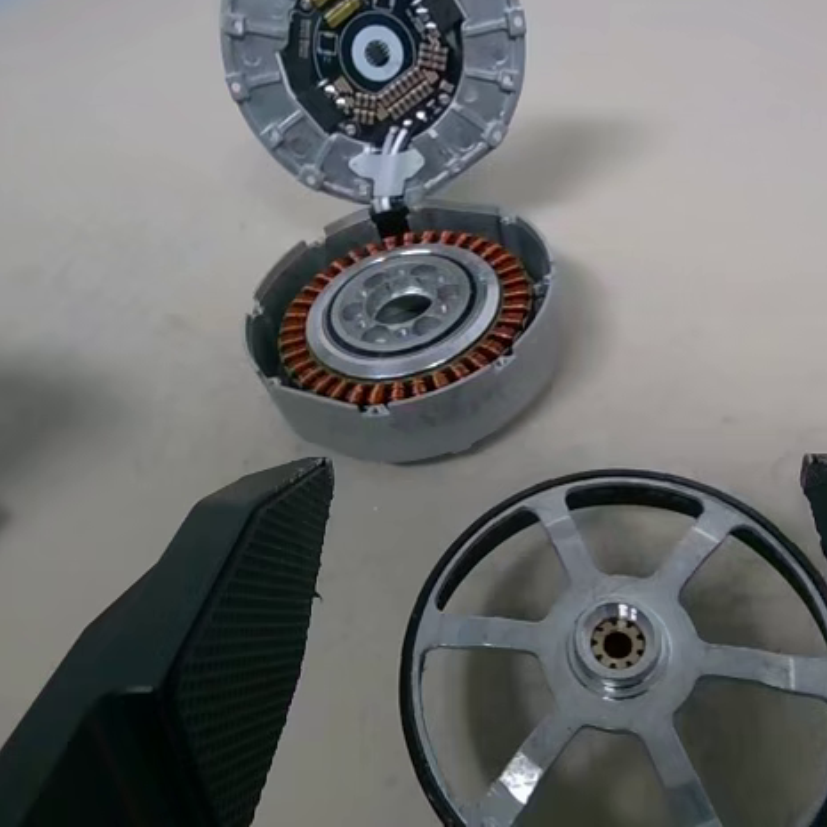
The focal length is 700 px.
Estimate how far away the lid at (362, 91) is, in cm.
21.1
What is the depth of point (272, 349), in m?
0.21
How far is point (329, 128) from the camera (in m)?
0.22
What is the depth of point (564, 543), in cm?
14.1
